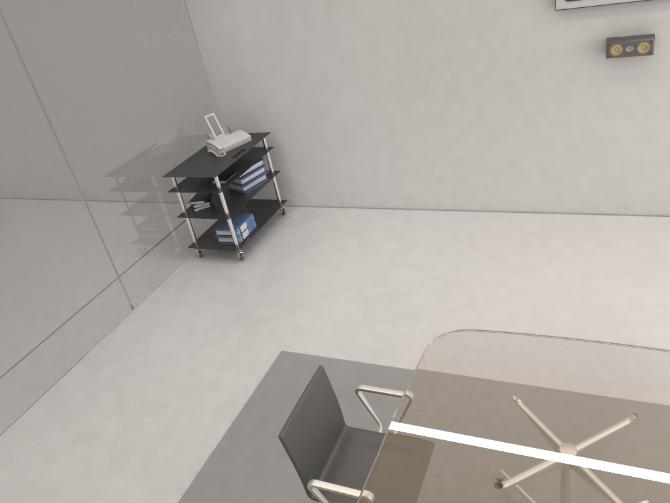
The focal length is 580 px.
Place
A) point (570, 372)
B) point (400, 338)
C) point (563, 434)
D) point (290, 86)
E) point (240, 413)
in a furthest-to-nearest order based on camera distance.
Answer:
point (290, 86) > point (400, 338) > point (240, 413) > point (570, 372) > point (563, 434)

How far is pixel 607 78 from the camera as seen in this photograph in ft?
14.0

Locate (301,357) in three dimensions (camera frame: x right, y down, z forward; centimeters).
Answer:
(-23, 72, 396)

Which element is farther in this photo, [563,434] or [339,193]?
[339,193]

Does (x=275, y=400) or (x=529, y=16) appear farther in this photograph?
(x=529, y=16)

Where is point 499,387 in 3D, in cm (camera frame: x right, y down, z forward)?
(69, 57, 245)

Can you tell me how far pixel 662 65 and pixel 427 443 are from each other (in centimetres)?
336

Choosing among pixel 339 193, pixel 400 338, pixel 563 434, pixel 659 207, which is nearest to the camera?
pixel 563 434

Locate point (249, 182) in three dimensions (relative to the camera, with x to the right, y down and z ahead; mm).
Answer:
(-795, -642, 5400)

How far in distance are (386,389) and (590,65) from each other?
9.96ft

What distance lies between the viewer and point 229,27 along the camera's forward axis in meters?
5.23

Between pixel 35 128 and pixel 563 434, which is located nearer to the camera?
pixel 563 434

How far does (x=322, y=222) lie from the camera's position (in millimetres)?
5617

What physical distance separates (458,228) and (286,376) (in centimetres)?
213

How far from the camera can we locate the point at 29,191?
3935mm

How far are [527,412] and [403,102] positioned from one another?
328 cm

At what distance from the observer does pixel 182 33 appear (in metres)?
5.23

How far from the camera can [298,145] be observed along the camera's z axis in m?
5.62

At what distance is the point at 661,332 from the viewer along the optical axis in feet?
11.7

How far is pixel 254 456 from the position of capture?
3.30 m

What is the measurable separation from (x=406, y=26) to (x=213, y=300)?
2.70m

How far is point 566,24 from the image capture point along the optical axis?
164 inches

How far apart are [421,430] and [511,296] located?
2045 mm
